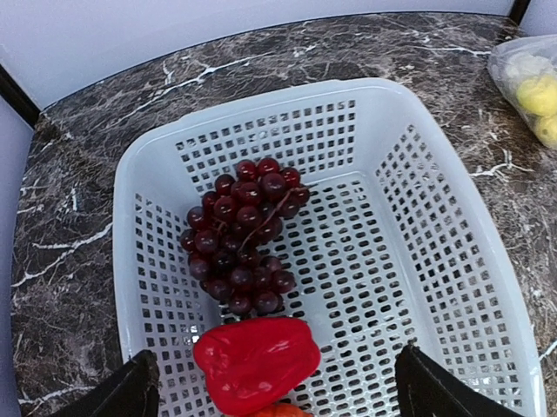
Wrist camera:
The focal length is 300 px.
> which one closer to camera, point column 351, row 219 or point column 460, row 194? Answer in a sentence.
Comparing point column 351, row 219 with point column 460, row 194, the nearer to the camera is point column 460, row 194.
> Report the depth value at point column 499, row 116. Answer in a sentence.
Point column 499, row 116 has a depth from the camera of 34.1 cm.
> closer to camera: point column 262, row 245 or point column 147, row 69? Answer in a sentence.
Between point column 262, row 245 and point column 147, row 69, the one more in the foreground is point column 262, row 245.
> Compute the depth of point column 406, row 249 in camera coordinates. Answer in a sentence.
The distance from the camera to point column 406, row 249 comes out to 25.9 cm.
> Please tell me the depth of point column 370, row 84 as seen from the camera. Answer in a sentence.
From where the picture was taken, point column 370, row 84 is about 23.6 cm away.
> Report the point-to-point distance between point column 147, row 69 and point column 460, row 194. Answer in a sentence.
A straight line from point column 147, row 69 to point column 460, row 194 would be 48.9 cm long.
